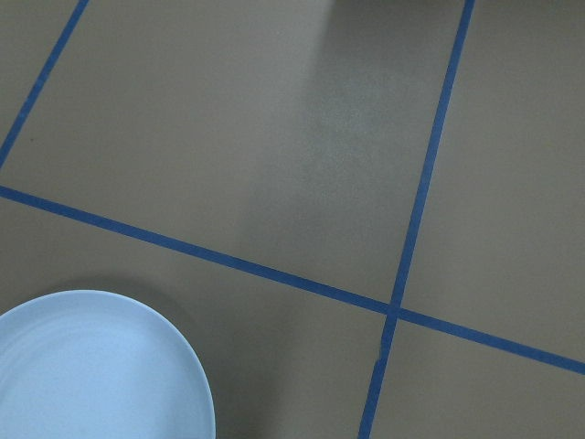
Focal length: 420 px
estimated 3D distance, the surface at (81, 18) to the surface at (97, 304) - 0.30 meters
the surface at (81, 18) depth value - 0.45 meters
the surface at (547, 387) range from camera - 0.37 meters
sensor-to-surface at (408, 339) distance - 0.38 meters
